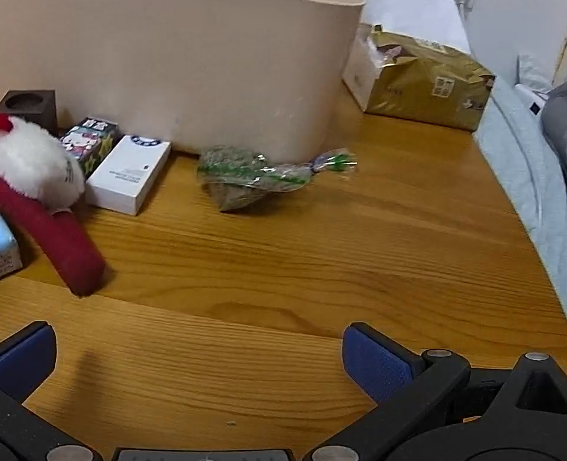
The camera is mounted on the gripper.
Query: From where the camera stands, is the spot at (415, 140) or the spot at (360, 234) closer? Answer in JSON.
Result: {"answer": "spot at (360, 234)"}
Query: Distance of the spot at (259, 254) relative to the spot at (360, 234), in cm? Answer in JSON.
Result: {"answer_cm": 6.7}
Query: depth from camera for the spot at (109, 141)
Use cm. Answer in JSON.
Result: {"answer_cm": 25.7}
